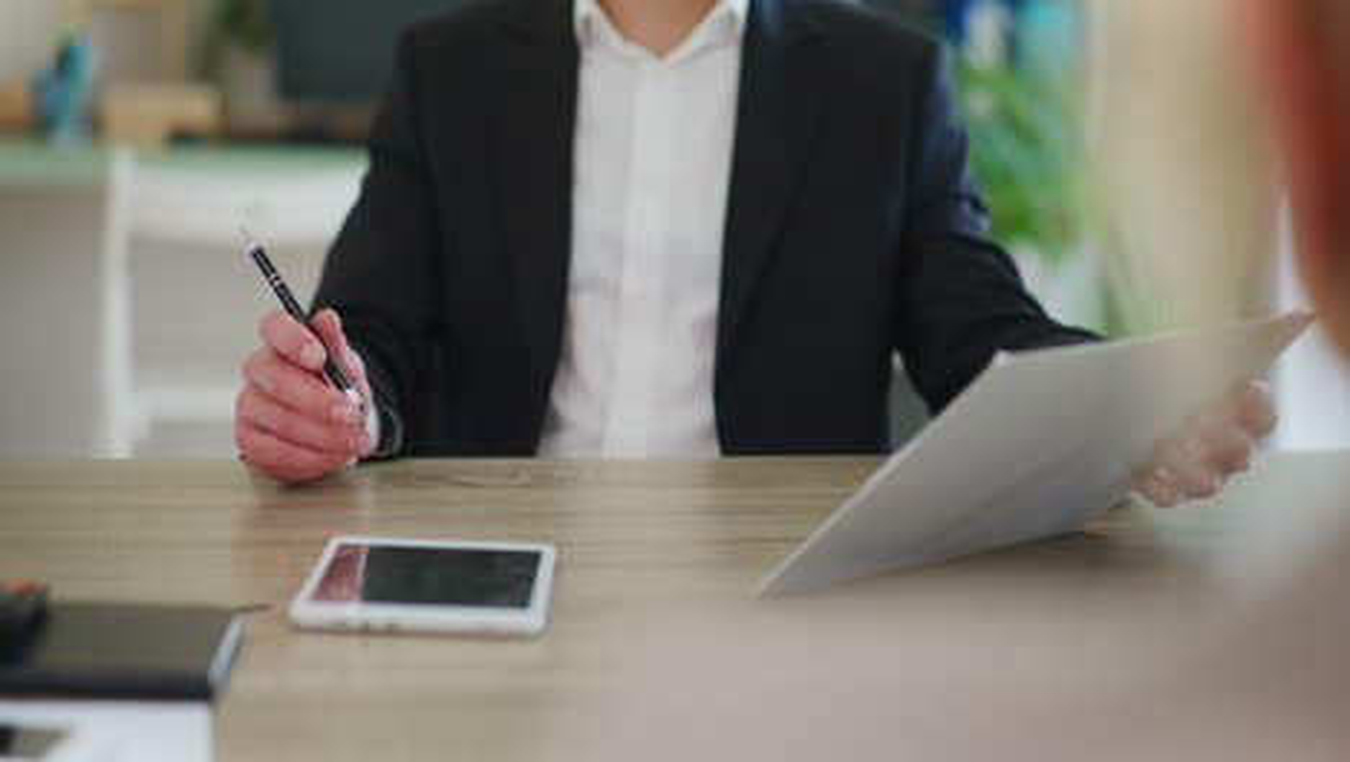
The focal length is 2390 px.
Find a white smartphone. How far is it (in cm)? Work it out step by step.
Pixel: (428, 587)
Endpoints: (301, 590), (552, 584)
Span in the image = sqrt((552 - 301)^2 + (590 - 584)^2) = 251 px
Physical span: about 14.1 cm
Distance = focal length * physical span / span in the image = 2390 * 14.1 / 251 = 134.3 cm
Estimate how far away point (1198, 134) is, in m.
0.795
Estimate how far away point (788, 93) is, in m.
2.148
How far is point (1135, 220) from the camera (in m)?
0.803
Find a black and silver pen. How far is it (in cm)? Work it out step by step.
Pixel: (301, 318)
Endpoints: (240, 229), (362, 414)
Span in the image = sqrt((362 - 240)^2 + (414 - 229)^2) = 222 px
Physical span: about 15.3 cm
Distance = focal length * physical span / span in the image = 2390 * 15.3 / 222 = 164.7 cm
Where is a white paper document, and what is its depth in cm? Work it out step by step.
Pixel: (1031, 448)
Endpoints: (765, 587), (1308, 316)
Span in the image = sqrt((1308 - 765)^2 + (587 - 316)^2) = 607 px
Physical span: about 33.0 cm
Distance = focal length * physical span / span in the image = 2390 * 33.0 / 607 = 129.9 cm
